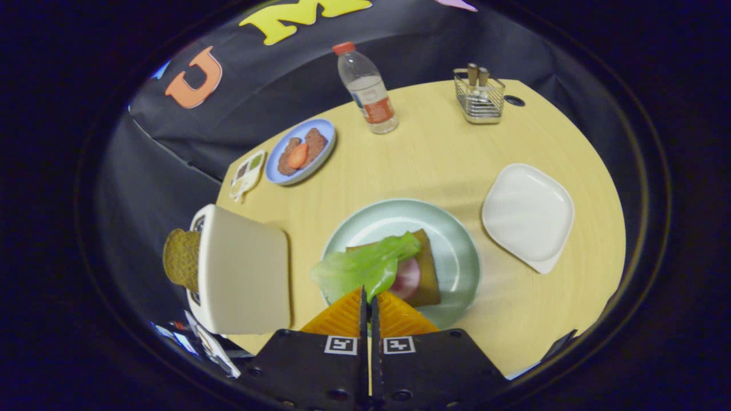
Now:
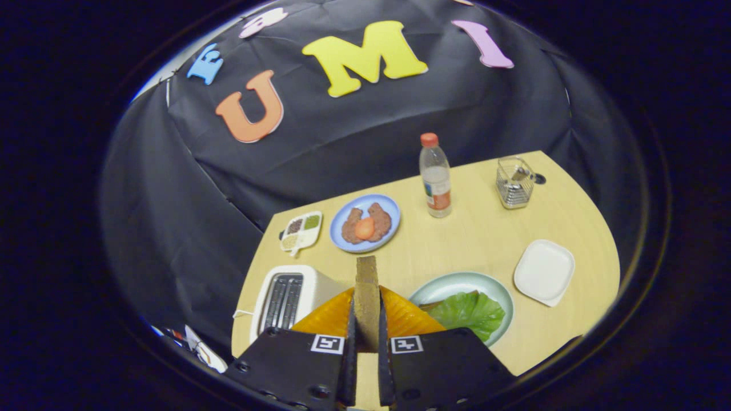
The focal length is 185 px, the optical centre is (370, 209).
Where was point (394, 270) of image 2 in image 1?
[325, 198]
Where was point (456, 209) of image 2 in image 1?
[403, 124]
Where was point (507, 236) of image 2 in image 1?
[473, 155]
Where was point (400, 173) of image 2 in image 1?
[344, 98]
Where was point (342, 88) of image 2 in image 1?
[278, 36]
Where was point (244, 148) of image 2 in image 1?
[192, 112]
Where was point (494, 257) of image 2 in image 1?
[454, 179]
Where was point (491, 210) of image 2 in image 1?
[451, 124]
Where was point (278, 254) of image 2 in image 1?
[227, 203]
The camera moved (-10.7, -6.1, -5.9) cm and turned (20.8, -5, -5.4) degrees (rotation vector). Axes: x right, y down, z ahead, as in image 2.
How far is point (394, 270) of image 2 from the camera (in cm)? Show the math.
Match in image 1: (325, 198)
Lens distortion: too large to triangulate
Estimated depth ≈ 37.6 cm
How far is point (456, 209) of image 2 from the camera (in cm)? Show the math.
Match in image 1: (403, 124)
Lens distortion: too large to triangulate
Estimated depth ≈ 44.6 cm
